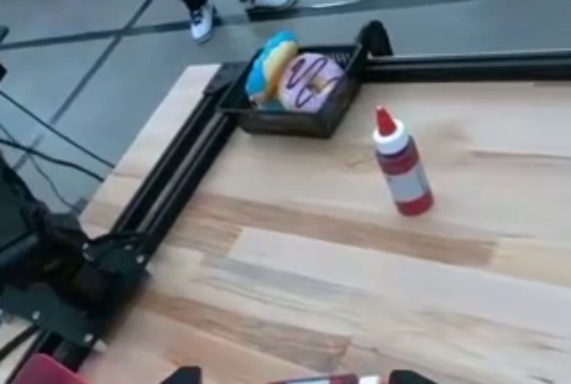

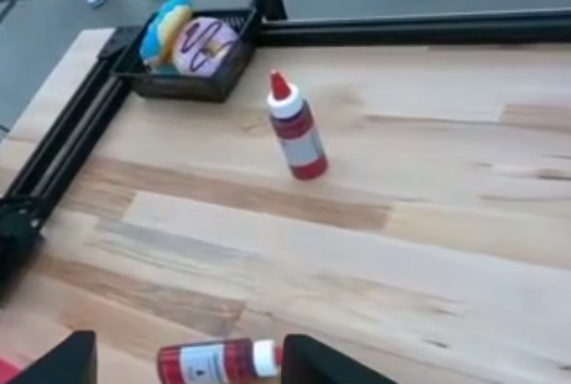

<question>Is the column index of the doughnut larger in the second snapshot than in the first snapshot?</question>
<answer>No</answer>
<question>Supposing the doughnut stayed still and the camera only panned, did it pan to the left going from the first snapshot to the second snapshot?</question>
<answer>No</answer>
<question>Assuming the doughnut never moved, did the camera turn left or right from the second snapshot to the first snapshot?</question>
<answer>Left</answer>
